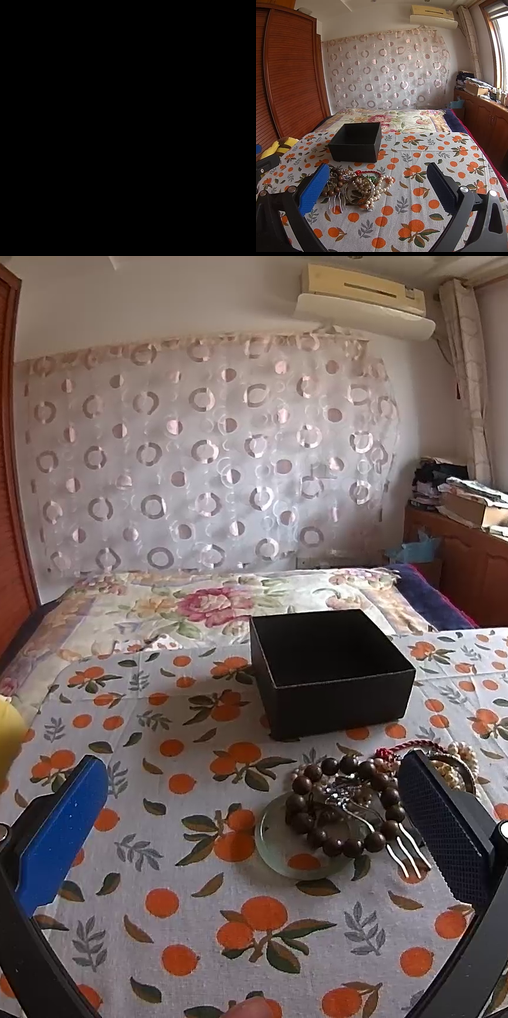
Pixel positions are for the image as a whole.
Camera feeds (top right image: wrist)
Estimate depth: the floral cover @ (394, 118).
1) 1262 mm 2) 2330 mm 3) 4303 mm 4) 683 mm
1) 1262 mm
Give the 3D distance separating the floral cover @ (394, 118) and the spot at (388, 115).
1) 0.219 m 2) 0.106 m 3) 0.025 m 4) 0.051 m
2) 0.106 m
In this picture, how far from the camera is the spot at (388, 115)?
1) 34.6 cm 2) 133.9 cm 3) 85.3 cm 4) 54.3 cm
2) 133.9 cm
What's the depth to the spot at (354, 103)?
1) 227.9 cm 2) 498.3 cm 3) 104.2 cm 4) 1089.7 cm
1) 227.9 cm
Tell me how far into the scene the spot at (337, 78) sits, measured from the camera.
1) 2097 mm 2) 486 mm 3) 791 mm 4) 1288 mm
1) 2097 mm
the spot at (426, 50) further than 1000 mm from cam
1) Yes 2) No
1) Yes
